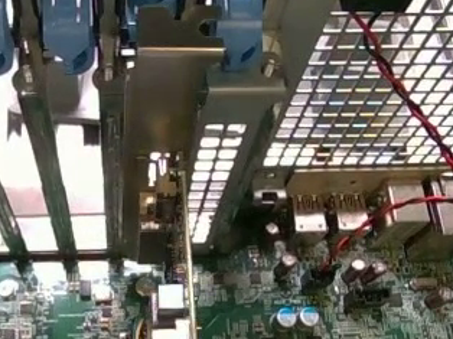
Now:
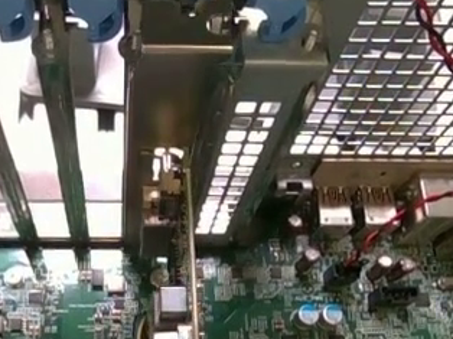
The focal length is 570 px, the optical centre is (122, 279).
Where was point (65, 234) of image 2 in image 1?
[53, 247]
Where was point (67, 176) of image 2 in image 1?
[51, 194]
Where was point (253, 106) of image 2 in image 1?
[220, 127]
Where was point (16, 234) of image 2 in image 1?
[6, 248]
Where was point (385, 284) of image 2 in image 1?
[360, 286]
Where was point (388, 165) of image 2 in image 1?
[358, 174]
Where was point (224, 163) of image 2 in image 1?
[198, 179]
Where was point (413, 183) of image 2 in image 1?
[382, 190]
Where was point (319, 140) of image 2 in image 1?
[290, 153]
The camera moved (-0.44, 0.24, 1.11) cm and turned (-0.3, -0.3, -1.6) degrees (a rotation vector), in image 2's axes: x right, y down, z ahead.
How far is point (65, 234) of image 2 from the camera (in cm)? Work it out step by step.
Same point in image 1: (53, 247)
Lens distortion: small
Corrected for the turn = (53, 247) rotated by (0.3, 0.3, 1.6) degrees = (57, 242)
Disparity in x = 57 − 65 = -8 px, too small to triangulate
Depth by eye ≈ 22.5 cm
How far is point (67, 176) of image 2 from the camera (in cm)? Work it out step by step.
Same point in image 1: (51, 194)
Lens distortion: small
Corrected for the turn = (51, 194) rotated by (0.3, 0.3, 1.6) degrees = (56, 189)
Disparity in y = 189 − 176 = 13 px
Pixels from centre = 189 − 279 = -90 px
Depth = (focal length × move down − pixels from centre × move ahead) / disparity = (570 × 0.24 − (-90) × 1.11) / 13 = (136.8 − (-99.9)) / 13 = 236.7 / 13 = 18.2 cm
